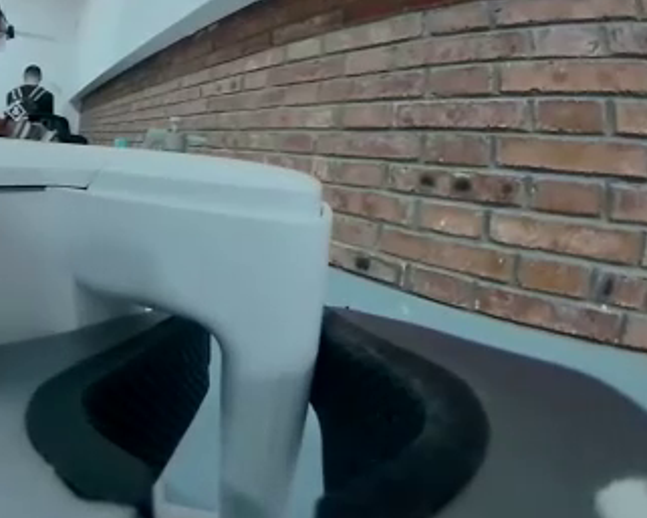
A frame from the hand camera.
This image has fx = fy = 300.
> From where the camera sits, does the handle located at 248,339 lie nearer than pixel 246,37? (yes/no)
yes
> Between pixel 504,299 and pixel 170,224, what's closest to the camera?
pixel 170,224
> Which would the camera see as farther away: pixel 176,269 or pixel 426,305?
pixel 426,305
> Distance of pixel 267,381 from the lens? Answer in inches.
3.2
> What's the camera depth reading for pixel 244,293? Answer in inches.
2.7
